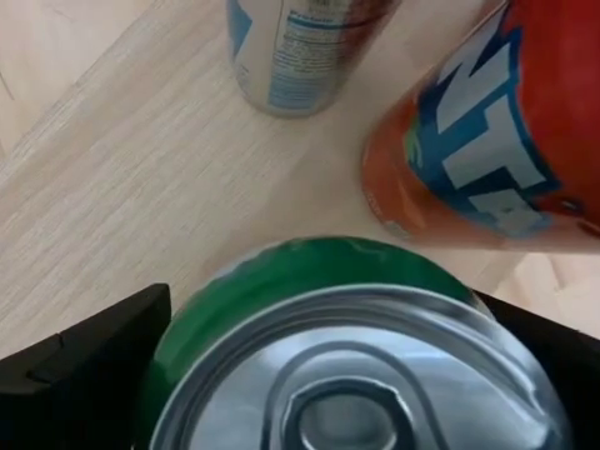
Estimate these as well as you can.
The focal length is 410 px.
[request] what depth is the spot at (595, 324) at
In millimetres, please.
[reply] 240 mm
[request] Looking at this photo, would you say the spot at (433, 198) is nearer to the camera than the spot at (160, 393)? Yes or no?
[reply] no
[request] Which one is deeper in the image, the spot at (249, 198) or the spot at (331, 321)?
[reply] the spot at (249, 198)
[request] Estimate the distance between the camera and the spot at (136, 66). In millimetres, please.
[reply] 167 mm
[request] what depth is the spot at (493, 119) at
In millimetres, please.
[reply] 84 mm
